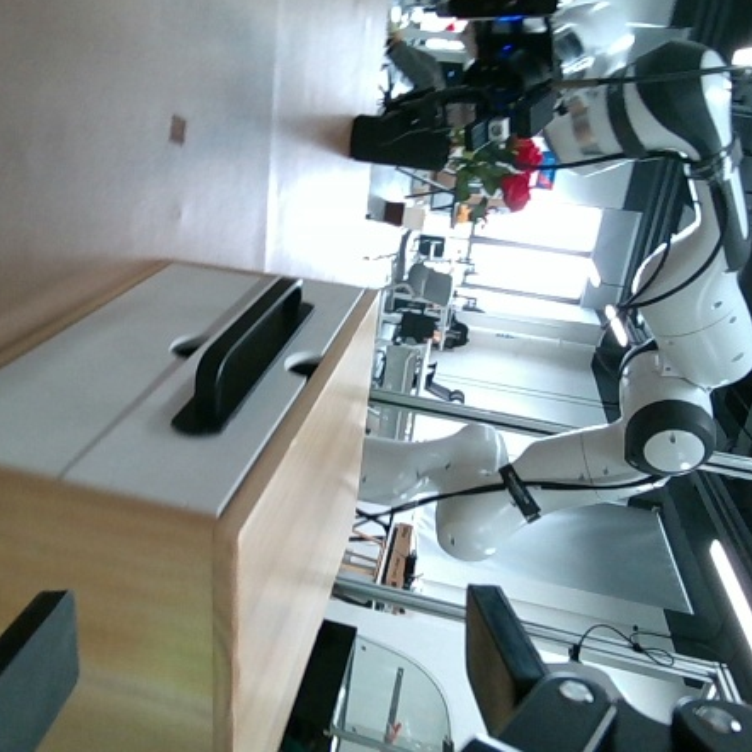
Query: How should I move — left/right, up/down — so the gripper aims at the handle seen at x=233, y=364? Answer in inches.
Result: 1.4 inches to the left, 1.4 inches up
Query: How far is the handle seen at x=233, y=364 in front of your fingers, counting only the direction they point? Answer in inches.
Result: 8.3 inches
